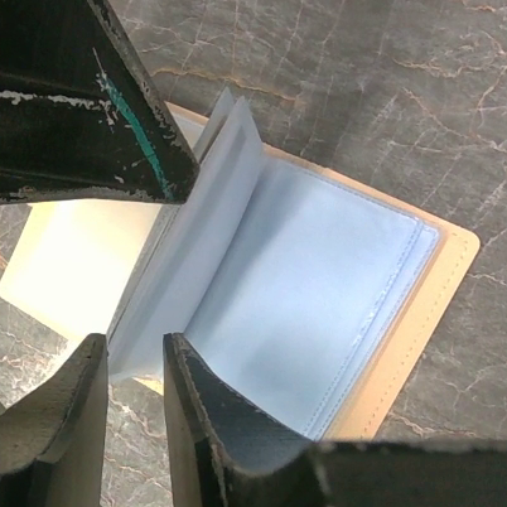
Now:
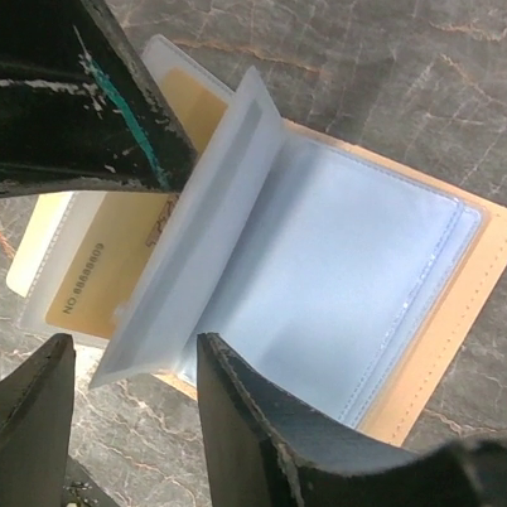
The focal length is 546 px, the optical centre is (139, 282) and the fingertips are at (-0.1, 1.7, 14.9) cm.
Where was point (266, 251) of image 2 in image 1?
[248, 264]
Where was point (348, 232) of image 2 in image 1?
[321, 247]
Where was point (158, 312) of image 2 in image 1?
[149, 318]
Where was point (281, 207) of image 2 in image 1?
[260, 223]
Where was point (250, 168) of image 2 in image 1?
[236, 187]
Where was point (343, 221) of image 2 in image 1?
[316, 237]
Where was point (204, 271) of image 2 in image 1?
[191, 280]
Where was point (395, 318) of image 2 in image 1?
[362, 326]
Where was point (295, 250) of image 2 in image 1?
[275, 262]
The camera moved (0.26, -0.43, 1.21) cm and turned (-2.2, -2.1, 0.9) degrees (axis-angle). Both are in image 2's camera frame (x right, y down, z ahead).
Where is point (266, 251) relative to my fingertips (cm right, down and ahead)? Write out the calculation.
In image 1: (248, 264)
Lens distortion: small
With the camera's turn undone = (248, 264) rotated by (2.2, 2.1, -0.9) degrees = (269, 241)
Disparity in y = 241 - 251 = -10 px
Pixels from centre = 241 - 282 = -41 px
Depth = (focal length × move down - pixels from centre × move ahead) / disparity = (546 × (-0.43) - (-41) × 1.21) / (-10) = (-234.78 - (-49.61)) / (-10) = -185.17 / (-10) = 18.5 cm
Right of the camera = (x - centre x) × depth / focal length = (266 - 139) × 18.5 / 546 = 4.3 cm
Down from the camera = (y - centre y) × depth / focal length = (251 - 282) × 18.5 / 546 = -1.1 cm
From the fingertips = (right, down, depth) - fingertips = (4.3, -1.1, 18.5) - (-0.1, 1.7, 14.9) = (4.4, -2.8, 3.6) cm
Between the fingers? no
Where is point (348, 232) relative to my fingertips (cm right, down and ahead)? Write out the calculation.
In image 1: (321, 247)
Lens distortion: small, but the point shifts too little to triangulate reliably
Depth ≈ 17.8 cm
Right of the camera = (x - centre x) × depth / focal length = (348 - 139) × 17.8 / 546 = 6.8 cm
Down from the camera = (y - centre y) × depth / focal length = (232 - 282) × 17.8 / 546 = -1.6 cm
From the fingertips = (right, down, depth) - fingertips = (6.8, -1.6, 17.8) - (-0.1, 1.7, 14.9) = (6.9, -3.3, 2.9) cm
Between the fingers? no
